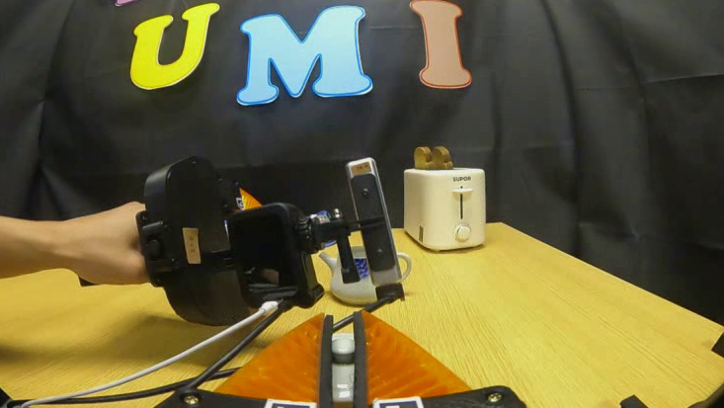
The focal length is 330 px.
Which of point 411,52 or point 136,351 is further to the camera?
point 411,52

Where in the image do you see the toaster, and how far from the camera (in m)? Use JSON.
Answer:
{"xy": [444, 208], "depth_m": 0.550}

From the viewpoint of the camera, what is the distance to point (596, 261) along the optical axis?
0.609m

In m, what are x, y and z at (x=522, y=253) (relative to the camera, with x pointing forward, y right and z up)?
(0.518, 0.294, -0.106)

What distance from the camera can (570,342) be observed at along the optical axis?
0.720 feet

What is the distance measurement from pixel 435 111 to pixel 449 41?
238mm

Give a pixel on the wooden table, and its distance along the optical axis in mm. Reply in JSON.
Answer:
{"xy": [545, 319], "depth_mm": 274}

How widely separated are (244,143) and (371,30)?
18.87 inches

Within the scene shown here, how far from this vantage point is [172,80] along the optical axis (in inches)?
27.20

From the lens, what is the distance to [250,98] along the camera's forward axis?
71.8 centimetres

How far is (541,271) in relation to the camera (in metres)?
0.418

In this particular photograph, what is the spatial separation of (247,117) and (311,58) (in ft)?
0.776

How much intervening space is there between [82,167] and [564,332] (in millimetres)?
1182

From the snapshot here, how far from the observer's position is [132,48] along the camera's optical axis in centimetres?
66.4

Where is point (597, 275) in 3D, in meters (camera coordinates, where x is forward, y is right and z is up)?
(0.358, 0.345, -0.126)

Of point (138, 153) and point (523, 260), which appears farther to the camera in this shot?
point (138, 153)

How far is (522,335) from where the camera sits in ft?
0.830

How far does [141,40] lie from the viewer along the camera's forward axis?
0.665 meters

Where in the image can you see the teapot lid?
(342,351)
